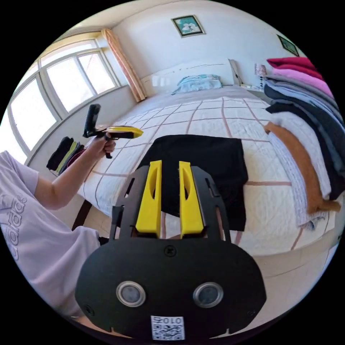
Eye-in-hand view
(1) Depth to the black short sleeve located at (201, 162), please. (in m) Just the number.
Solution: 0.328
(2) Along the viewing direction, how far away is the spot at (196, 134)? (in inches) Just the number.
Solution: 16.4
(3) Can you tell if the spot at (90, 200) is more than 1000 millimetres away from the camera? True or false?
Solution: False.
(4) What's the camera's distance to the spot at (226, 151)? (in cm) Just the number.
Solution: 31.0
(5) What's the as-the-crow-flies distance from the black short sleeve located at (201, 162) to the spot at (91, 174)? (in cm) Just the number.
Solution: 69.8
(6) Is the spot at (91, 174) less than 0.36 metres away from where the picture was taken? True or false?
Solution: False.
